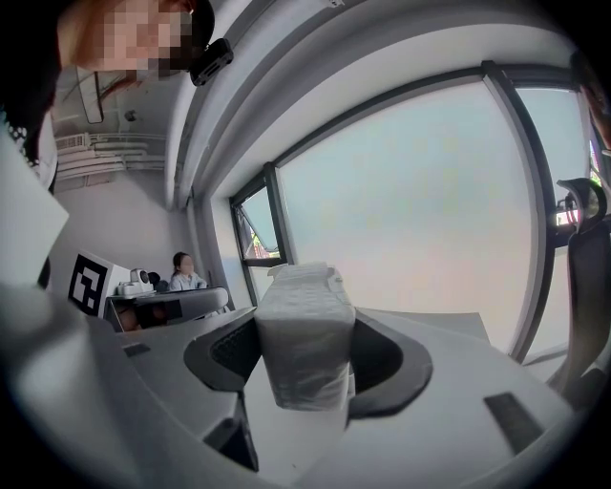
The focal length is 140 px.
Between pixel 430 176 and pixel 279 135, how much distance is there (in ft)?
2.819

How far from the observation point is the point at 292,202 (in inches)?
44.61

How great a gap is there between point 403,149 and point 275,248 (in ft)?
4.367

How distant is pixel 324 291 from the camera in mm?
95

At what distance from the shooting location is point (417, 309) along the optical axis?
673 mm

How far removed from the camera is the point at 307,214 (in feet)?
3.472

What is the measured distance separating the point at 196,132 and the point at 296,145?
0.711 meters

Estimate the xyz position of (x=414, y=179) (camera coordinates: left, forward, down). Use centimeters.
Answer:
(-51.6, 57.6, -30.2)

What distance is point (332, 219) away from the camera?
93.3cm

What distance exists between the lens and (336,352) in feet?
0.231

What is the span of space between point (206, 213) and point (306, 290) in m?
2.150

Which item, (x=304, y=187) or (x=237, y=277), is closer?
(x=304, y=187)

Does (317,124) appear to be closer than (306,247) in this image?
Yes

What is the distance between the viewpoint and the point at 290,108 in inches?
21.85

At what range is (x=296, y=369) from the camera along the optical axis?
7.1 centimetres

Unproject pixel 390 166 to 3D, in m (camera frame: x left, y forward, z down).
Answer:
(-0.424, 0.635, -0.384)

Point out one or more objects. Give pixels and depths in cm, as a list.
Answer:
- packet (305, 334): 6.6 cm

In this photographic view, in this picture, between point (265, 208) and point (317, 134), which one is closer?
point (317, 134)
